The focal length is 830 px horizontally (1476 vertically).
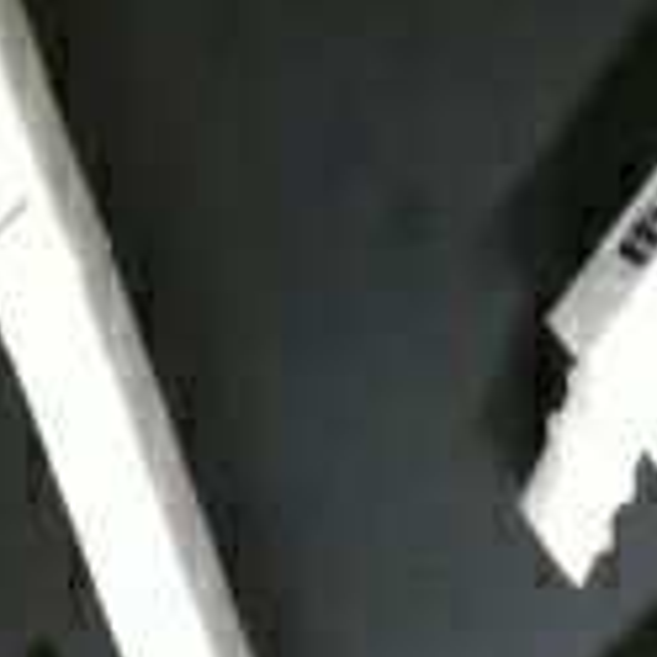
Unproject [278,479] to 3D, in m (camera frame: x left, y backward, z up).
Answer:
(0.015, -0.245, -0.025)

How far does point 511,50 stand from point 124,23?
4.24 inches

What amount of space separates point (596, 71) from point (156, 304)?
131mm

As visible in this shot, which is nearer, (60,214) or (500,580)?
(60,214)

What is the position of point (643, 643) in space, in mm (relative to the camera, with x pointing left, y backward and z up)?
(-96, -252, -54)

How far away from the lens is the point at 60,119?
232 mm

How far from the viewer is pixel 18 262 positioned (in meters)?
0.207

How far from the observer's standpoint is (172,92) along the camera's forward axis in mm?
234

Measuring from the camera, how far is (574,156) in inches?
9.33

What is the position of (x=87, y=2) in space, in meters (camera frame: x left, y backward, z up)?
(0.066, -0.231, 0.050)

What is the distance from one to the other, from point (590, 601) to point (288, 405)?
0.318ft

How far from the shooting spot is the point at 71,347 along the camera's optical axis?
0.686 feet

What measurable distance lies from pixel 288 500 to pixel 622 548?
10.0 cm

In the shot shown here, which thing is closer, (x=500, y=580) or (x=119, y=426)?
(x=119, y=426)

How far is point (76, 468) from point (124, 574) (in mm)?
19

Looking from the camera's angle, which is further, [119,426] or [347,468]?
[347,468]

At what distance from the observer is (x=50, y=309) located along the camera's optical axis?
20.8 centimetres

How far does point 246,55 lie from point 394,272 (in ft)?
0.178

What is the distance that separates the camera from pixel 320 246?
0.239 metres

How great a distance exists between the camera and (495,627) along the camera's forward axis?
251 mm

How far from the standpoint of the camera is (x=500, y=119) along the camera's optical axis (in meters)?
0.236
